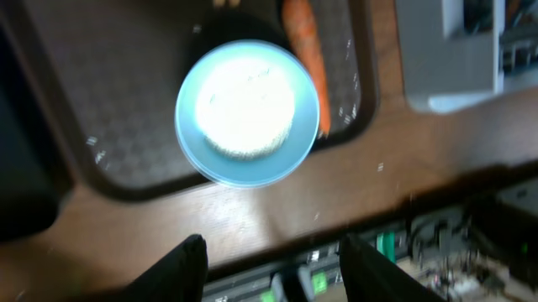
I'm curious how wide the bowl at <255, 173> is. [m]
About 0.119 m across.
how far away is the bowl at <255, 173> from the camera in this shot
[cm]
25.6 cm or so.
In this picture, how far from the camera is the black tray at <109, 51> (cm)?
Approximately 23.4 cm.
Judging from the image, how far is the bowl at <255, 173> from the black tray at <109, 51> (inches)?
It comes to 6.5 in.
